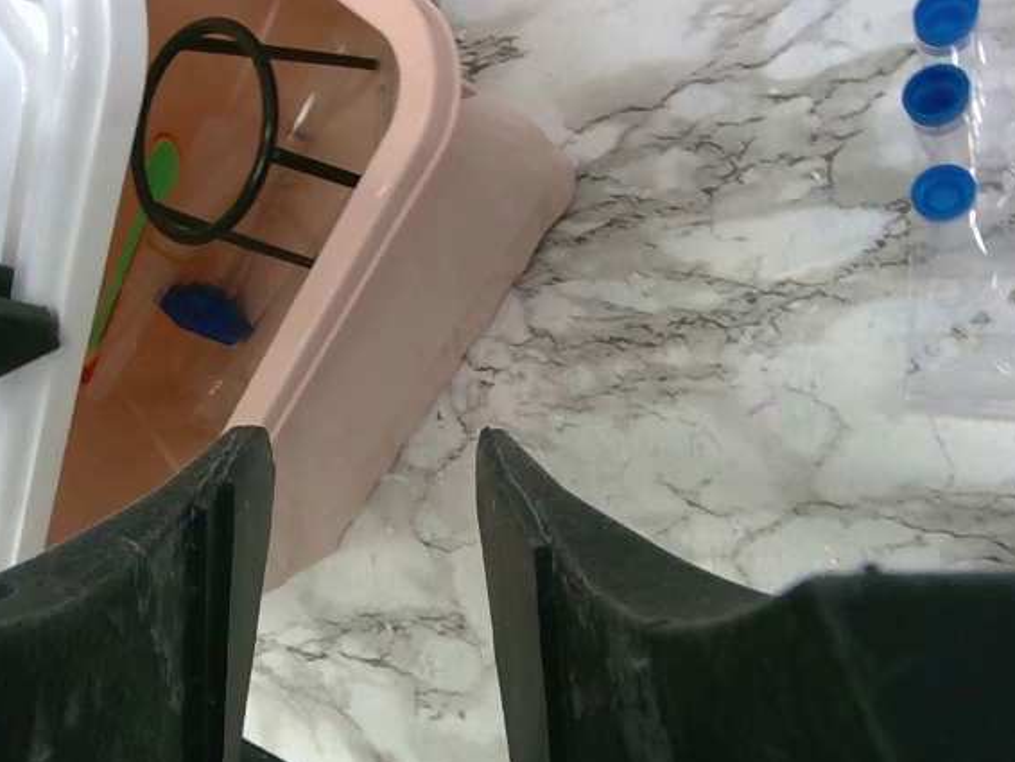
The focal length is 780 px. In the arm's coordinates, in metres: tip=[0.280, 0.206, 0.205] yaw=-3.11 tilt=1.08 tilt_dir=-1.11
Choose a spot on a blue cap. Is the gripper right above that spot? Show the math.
Blue cap: pixel (945, 185)
Spot straight below the gripper: (696, 418)
Gap right in the image ≈ 0.087 m
Gap up in the image ≈ 0.057 m
Image right, in the arm's axes = (cos(yaw), sin(yaw)) = (cos(-3.11), sin(-3.11)) = (-1.000, -0.032)
Image up, in the arm's axes = (-sin(yaw), cos(yaw)) = (0.032, -1.000)
Move = gap right · image right + gap up · image up = 0.087 · (-1.000, -0.032) + 0.057 · (0.032, -1.000) = (-0.085, -0.060) m
Target = tip + move = (0.280, 0.206) + (-0.085, -0.060) = (0.195, 0.146) m
Length of the move = √((-0.085)² + (-0.060)²) = 0.104 m
Lined up (within 0.02 m)? 0.104 ≥ 0.02, so no
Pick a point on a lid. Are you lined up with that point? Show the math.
Lid: pixel (17, 72)
Spot straight below the gripper: (696, 418)
Gap right in the image ≈ -0.124 m
Gap up in the image ≈ 0.103 m
Image right, in the arm's axes = (cos(yaw), sin(yaw)) = (cos(-3.11), sin(-3.11)) = (-1.000, -0.032)
Image up, in the arm's axes = (-sin(yaw), cos(yaw)) = (0.032, -1.000)
Move = gap right · image right + gap up · image up = -0.124 · (-1.000, -0.032) + 0.103 · (0.032, -1.000) = (0.127, -0.099) m
Target = tip + move = (0.280, 0.206) + (0.127, -0.099) = (0.407, 0.107) m
Length of the move = √(0.127² + (-0.099)²) = 0.161 m
Lined up (within 0.02 m)? 0.161 ≥ 0.02, so no
